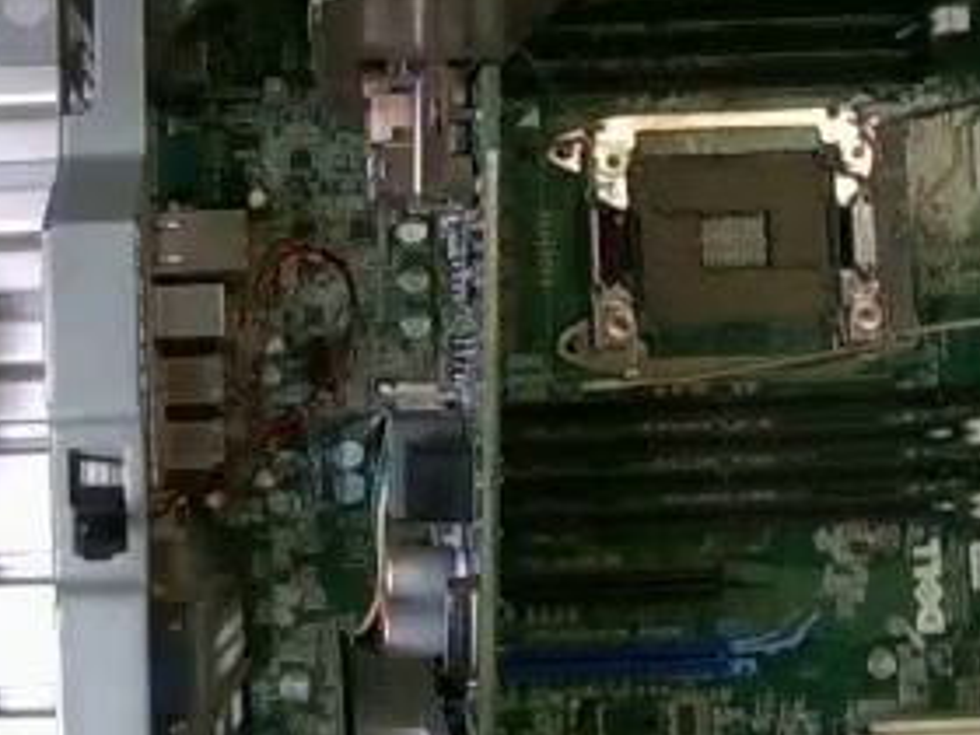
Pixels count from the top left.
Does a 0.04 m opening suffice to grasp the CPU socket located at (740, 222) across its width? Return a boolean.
false

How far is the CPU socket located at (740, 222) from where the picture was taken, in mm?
389 mm

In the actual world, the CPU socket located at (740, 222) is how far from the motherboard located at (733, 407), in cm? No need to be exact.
5 cm

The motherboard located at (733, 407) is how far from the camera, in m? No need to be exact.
0.39 m

